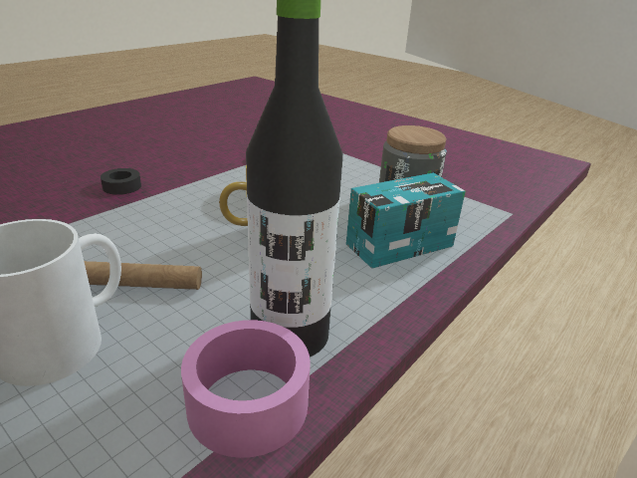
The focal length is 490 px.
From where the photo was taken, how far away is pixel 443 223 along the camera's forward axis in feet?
1.98

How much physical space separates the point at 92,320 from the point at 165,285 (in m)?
0.10

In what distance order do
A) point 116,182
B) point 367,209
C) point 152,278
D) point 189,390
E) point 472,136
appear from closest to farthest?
point 189,390 → point 152,278 → point 367,209 → point 116,182 → point 472,136

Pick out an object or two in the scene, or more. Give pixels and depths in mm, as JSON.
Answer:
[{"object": "box", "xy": [403, 218], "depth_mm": 566}, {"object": "bottle", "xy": [294, 187], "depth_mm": 358}, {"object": "mug", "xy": [48, 301], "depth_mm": 378}]

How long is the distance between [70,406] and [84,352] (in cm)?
4.9

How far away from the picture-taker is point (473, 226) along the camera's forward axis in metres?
0.69

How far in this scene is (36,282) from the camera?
0.36 m

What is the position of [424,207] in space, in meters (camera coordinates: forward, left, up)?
(0.574, -0.124, 0.037)

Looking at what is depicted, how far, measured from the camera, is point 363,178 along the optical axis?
0.81 m

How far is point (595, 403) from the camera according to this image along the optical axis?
1.30m

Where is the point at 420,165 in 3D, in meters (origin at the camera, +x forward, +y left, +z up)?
(0.664, -0.138, 0.099)

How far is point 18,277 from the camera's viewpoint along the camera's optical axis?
35.6cm

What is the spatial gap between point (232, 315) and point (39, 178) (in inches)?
17.97

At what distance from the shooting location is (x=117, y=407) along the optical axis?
1.286ft

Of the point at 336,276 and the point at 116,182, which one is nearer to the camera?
the point at 336,276

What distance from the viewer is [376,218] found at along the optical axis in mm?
549

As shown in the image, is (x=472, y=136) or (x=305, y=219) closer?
(x=305, y=219)

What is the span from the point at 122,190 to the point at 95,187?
5.2 centimetres
